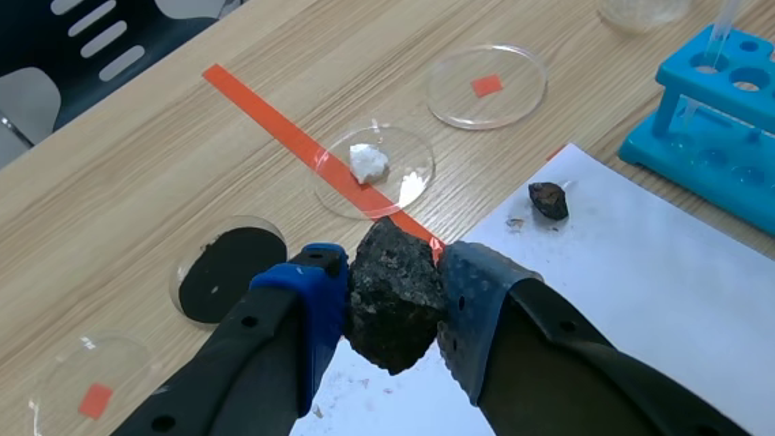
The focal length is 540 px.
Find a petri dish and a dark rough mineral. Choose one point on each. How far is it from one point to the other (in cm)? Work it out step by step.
Petri dish: pixel (482, 87), depth ≈ 42.3 cm
Dark rough mineral: pixel (549, 198), depth ≈ 33.3 cm
Offset across the image ≈ 10.1 cm
Depth offset = 42.3 - 33.3 = 9.0 cm
Straight-line distance = sqrt(offset across the image^2 + depth offset^2) = sqrt(10.1^2 + 9.0^2) = 13.5 cm
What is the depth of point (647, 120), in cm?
34.0
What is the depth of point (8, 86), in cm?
100.3
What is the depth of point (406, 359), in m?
0.136
